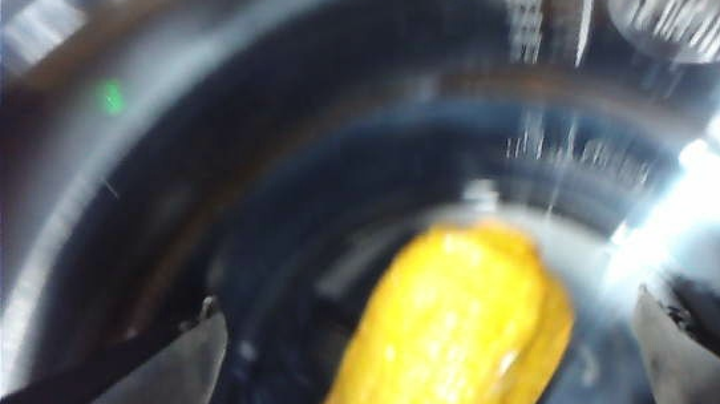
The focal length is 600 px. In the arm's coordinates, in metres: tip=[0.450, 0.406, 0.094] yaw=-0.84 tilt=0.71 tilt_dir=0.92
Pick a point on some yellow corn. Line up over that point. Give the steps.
Yellow corn: pixel (450, 360)
Going straight down, the gripper lands at: (435, 315)
Gap right in the picture ≈ 0.006 m
Gap up in the picture ≈ -0.010 m
Picture right, in the arm's axes = (cos(yaw), sin(yaw)) = (cos(-0.84), sin(-0.84)) = (0.667, -0.745)
Picture up, in the arm's axes = (-sin(yaw), cos(yaw)) = (0.745, 0.667)
Move = gap right · picture right + gap up · picture up = 0.006 · (0.667, -0.745) + (-0.010) · (0.745, 0.667) = (-0.003, -0.011) m
New position = tip + move = (0.450, 0.406) + (-0.003, -0.011) = (0.447, 0.395) m
Distance to move = √((-0.003)² + (-0.011)²) = 0.011 m
Lined up before the move (within 0.02 m)? 0.011 < 0.02, so yes
